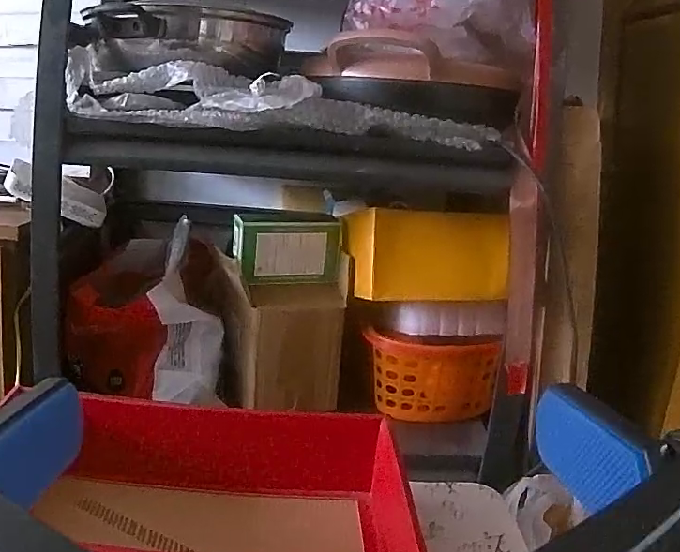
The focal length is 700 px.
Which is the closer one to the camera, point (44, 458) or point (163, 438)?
point (44, 458)

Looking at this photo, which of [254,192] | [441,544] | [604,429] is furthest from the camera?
[254,192]

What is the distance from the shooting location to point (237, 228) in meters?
0.876

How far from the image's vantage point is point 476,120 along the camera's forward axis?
73.8 centimetres

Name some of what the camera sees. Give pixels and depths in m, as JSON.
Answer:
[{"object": "black shelf rack", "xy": [289, 151], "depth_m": 0.730}, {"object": "red box", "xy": [230, 466], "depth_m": 0.490}]

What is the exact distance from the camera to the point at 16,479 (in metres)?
0.098

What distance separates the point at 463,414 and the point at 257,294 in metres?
0.321

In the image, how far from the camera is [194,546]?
422 mm

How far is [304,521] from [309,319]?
1.399 ft

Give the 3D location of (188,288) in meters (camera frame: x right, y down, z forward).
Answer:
(-0.198, 0.017, 0.906)

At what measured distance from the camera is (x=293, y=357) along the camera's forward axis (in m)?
0.882

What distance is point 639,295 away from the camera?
3.114ft

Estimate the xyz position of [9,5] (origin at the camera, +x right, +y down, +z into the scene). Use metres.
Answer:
(-0.518, -0.420, 0.953)

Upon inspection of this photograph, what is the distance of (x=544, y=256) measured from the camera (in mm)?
736

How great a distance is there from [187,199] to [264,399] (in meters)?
0.387

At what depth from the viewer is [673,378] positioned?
835 mm

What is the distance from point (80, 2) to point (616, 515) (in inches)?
43.02

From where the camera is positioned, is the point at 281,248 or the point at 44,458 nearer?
the point at 44,458
